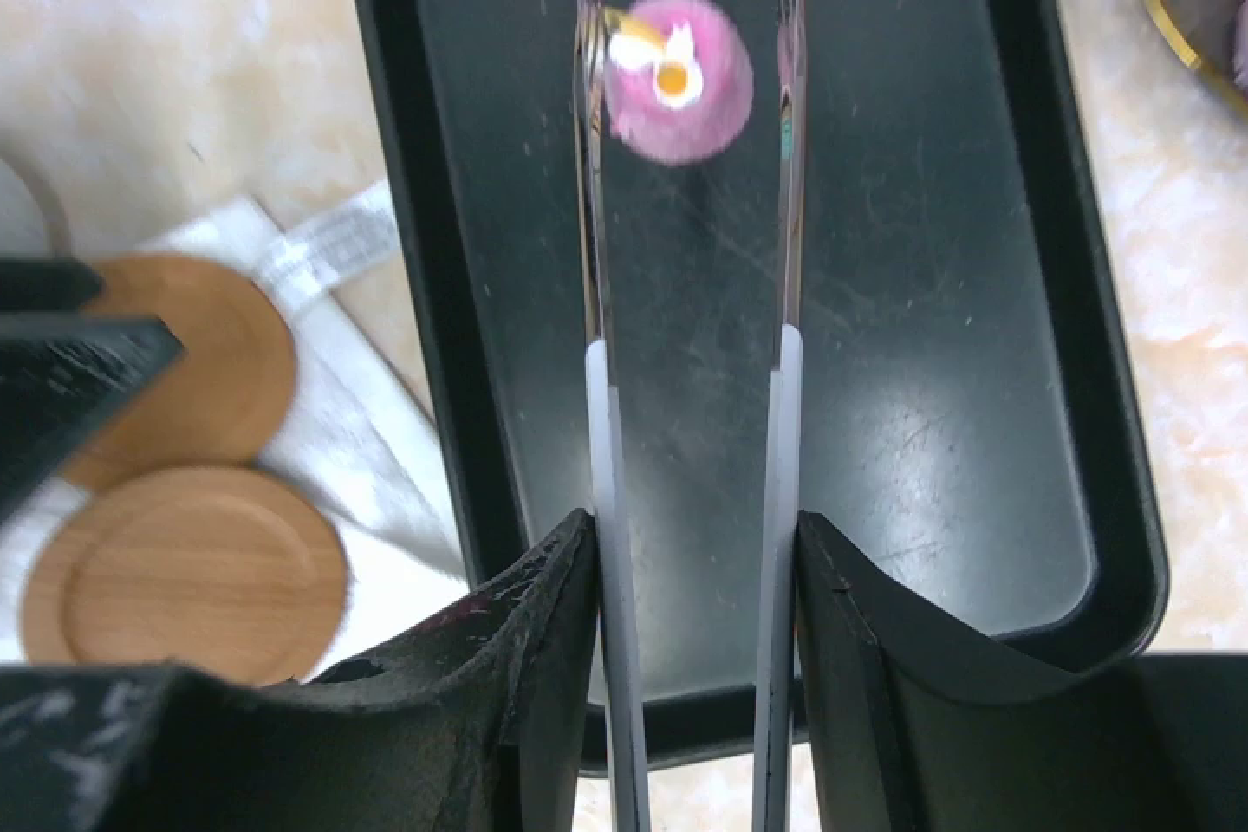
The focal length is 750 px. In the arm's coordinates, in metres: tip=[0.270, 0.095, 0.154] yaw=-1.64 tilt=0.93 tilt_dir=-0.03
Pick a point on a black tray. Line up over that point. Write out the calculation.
Black tray: pixel (975, 458)
Spot straight below the gripper: (729, 495)
Offset right in the picture ≈ 0.092 m
Offset up in the picture ≈ 0.014 m
Picture right, in the arm's axes = (cos(yaw), sin(yaw)) = (cos(-1.64), sin(-1.64)) = (-0.069, -0.998)
Picture up, in the arm's axes = (-sin(yaw), cos(yaw)) = (0.998, -0.069)
Move = offset right * picture right + offset up * picture up = 0.092 * (-0.069, -0.998) + 0.014 * (0.998, -0.069) = (0.008, -0.093) m
New position = tip + move = (0.270, 0.095) + (0.008, -0.093) = (0.278, 0.002) m
Length of the move = sqrt(0.008^2 + (-0.093)^2) = 0.093 m
Lined up before the move (within 0.02 m)? 0.093 >= 0.02, so no
